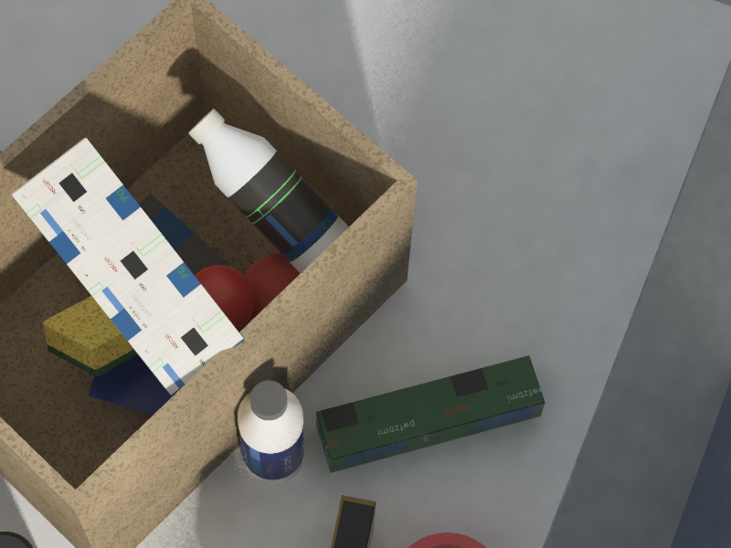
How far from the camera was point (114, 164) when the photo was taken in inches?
69.11

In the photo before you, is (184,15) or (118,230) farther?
(184,15)

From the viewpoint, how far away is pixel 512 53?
1.880 m

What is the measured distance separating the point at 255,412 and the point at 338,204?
0.245m

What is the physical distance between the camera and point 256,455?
164.4 cm

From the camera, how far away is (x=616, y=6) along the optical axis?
1.901 metres

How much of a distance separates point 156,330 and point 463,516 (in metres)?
0.354

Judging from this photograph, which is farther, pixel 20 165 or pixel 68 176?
pixel 20 165

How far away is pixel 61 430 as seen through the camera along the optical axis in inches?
68.06

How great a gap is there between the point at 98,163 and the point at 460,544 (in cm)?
44.7

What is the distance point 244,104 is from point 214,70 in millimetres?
40

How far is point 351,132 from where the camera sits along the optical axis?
1.601m

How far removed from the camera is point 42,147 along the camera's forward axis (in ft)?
5.299

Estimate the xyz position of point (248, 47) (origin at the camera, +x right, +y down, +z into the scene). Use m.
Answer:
(-0.097, -0.189, 1.629)

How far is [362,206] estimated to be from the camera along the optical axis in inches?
66.84

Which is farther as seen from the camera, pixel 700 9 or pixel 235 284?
pixel 700 9

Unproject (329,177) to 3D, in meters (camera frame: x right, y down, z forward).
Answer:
(-0.031, -0.084, 1.706)
